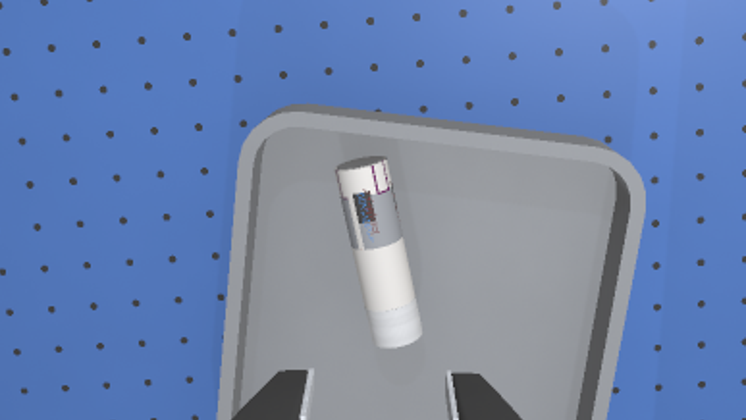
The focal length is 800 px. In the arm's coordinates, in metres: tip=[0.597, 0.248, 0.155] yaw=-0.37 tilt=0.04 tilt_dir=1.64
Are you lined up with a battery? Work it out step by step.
Battery: pixel (378, 251)
Where the gripper would land: (387, 237)
Gap right in the image ≈ -0.003 m
Gap up in the image ≈ -0.004 m
Image right, in the arm's axes = (cos(yaw), sin(yaw)) = (cos(-0.37), sin(-0.37)) = (0.932, -0.362)
Image up, in the arm's axes = (-sin(yaw), cos(yaw)) = (0.362, 0.932)
Move = gap right * image right + gap up * image up = -0.003 * (0.932, -0.362) + (-0.004) * (0.362, 0.932) = (-0.004, -0.003) m
Goal = tip + move = (0.597, 0.248) + (-0.004, -0.003) = (0.593, 0.245) m
Distance to move = sqrt((-0.004)^2 + (-0.003)^2) = 0.005 m
Lined up (within 0.02 m)? 0.005 < 0.02, so yes
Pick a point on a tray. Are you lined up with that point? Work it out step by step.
Tray: pixel (482, 303)
Where the gripper would land: (387, 237)
Gap right in the image ≈ 0.035 m
Gap up in the image ≈ -0.029 m
Image right, in the arm's axes = (cos(yaw), sin(yaw)) = (cos(-0.37), sin(-0.37)) = (0.932, -0.362)
Image up, in the arm's axes = (-sin(yaw), cos(yaw)) = (0.362, 0.932)
Move = gap right * image right + gap up * image up = 0.035 * (0.932, -0.362) + (-0.029) * (0.362, 0.932) = (0.022, -0.040) m
Goal = tip + move = (0.597, 0.248) + (0.022, -0.040) = (0.619, 0.208) m
Distance to move = sqrt(0.022^2 + (-0.040)^2) = 0.046 m
Lined up (within 0.02 m)? 0.046 >= 0.02, so no
